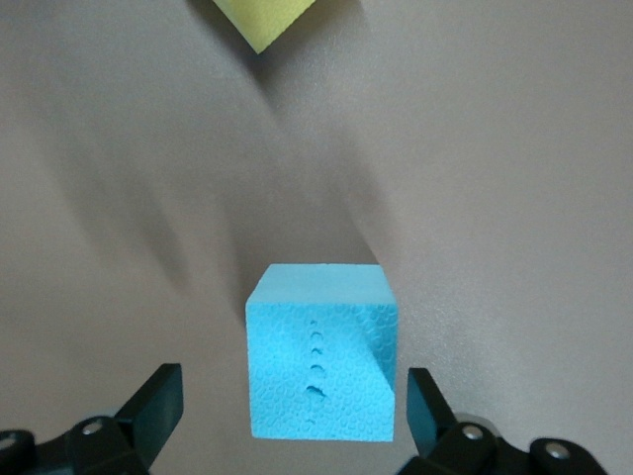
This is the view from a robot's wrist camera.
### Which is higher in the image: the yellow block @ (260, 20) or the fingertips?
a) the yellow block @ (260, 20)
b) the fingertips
a)

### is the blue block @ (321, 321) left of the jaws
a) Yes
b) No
b)

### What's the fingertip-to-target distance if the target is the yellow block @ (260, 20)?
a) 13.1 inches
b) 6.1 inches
b)

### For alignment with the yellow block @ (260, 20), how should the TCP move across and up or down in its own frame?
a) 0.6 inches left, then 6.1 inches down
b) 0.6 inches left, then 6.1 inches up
b)

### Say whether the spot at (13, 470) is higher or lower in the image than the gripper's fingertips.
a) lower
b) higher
a)

